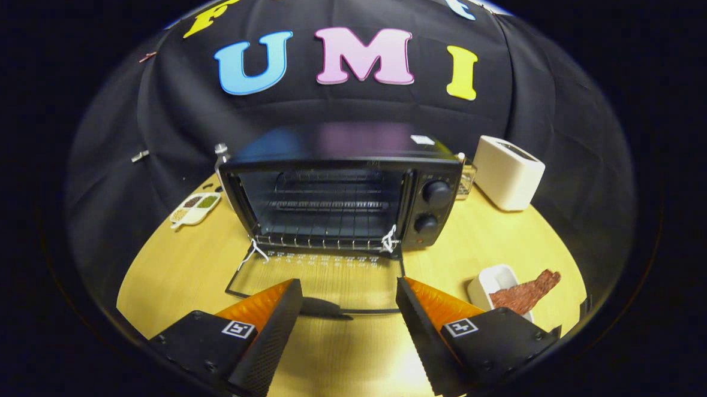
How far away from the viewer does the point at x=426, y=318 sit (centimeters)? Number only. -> 8.1
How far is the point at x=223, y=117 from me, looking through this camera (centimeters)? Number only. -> 59.0
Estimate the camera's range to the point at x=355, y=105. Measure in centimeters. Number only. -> 64.1
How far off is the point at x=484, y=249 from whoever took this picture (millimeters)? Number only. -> 318
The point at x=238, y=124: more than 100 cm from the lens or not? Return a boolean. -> false
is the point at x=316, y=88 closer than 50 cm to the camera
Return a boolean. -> false
